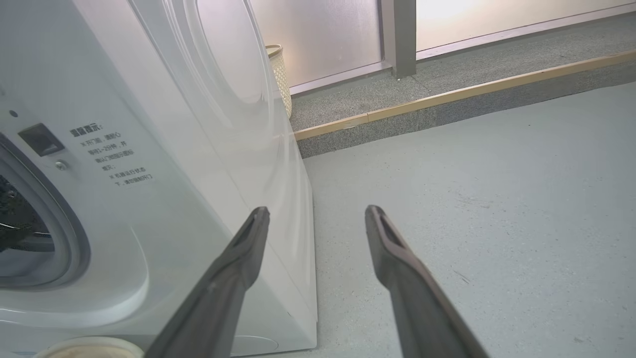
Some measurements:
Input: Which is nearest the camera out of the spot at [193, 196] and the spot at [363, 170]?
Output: the spot at [193, 196]
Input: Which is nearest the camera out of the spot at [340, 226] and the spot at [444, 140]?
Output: the spot at [340, 226]
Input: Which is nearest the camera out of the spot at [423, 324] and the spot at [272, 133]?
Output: the spot at [423, 324]
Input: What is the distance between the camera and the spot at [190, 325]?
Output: 0.058m
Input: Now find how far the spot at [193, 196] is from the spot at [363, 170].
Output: 0.693m
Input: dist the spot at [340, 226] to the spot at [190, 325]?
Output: 0.628m
